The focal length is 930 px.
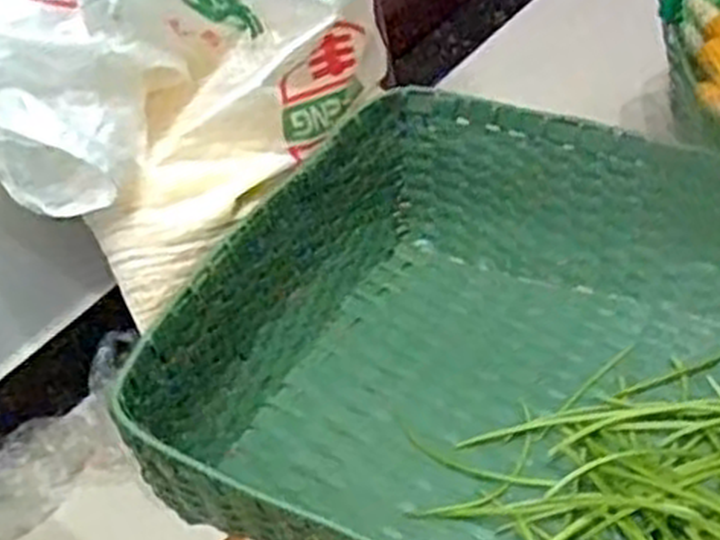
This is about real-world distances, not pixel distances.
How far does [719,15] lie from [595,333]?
538 millimetres

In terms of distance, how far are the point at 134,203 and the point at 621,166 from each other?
40.7 cm

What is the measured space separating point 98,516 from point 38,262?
0.878ft

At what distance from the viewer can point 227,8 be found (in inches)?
32.23

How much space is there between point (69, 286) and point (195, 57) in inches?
12.28

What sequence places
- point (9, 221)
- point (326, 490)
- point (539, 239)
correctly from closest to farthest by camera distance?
point (326, 490)
point (539, 239)
point (9, 221)

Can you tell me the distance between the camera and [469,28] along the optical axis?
4.966 feet

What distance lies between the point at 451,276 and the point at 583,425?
0.744 feet

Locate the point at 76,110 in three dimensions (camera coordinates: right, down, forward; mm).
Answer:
(-215, -118, 787)

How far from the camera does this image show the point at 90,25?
0.759 metres

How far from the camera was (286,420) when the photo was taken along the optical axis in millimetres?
739

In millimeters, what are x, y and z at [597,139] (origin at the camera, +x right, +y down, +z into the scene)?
(203, -108, 792)

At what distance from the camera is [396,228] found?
2.940 feet

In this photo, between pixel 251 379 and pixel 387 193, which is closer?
pixel 251 379

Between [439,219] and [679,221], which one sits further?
[439,219]

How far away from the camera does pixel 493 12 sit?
60.72 inches

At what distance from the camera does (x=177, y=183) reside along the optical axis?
81.3 centimetres

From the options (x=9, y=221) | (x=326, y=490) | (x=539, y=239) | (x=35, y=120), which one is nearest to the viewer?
(x=326, y=490)

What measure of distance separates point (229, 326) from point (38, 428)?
39.6 centimetres

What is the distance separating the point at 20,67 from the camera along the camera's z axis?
2.534 feet

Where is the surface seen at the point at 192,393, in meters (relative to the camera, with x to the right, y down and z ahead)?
(-0.117, 0.091, 0.679)

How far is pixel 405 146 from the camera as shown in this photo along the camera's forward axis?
2.850 feet
